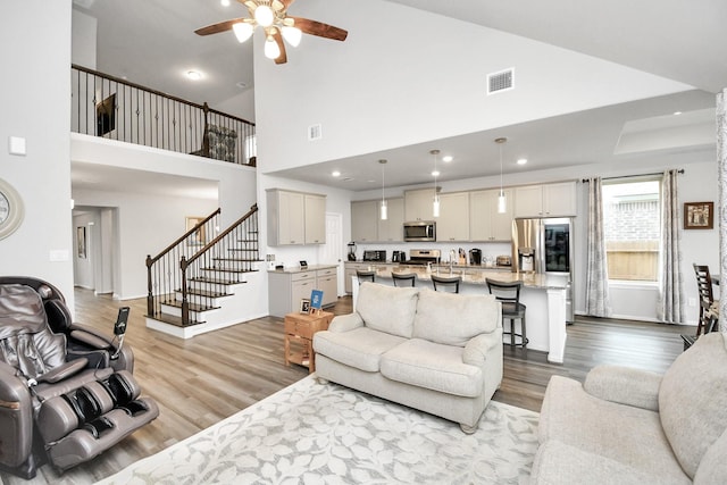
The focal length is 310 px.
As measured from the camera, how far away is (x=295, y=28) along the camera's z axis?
3.37 m

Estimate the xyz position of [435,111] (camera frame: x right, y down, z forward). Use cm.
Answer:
(92, -167, 404)

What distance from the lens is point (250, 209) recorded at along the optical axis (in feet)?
22.5

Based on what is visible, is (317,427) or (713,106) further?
(713,106)

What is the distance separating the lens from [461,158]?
16.9ft

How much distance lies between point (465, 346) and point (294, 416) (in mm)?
1623

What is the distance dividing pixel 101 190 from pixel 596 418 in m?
9.75

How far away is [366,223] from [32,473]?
22.3 ft

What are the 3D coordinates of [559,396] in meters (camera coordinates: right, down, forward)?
(1.22, 0.96, 1.96)

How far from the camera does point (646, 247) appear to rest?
5.72m

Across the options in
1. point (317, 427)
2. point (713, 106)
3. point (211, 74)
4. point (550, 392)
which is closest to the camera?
point (550, 392)

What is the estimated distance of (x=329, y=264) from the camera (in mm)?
7867

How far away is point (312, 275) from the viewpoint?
21.2ft

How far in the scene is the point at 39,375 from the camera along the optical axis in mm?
2422

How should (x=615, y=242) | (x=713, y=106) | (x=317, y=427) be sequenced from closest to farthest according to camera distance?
(x=317, y=427), (x=713, y=106), (x=615, y=242)

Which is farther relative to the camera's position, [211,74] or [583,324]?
[211,74]

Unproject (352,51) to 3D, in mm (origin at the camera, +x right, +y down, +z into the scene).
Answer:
(-166, -2927, 4828)

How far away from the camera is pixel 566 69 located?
3.19 metres

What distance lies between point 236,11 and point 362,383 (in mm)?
6996

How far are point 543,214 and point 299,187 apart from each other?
4.94 metres

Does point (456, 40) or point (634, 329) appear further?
point (634, 329)

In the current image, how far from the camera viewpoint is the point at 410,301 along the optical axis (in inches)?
133

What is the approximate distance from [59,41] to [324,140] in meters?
3.29
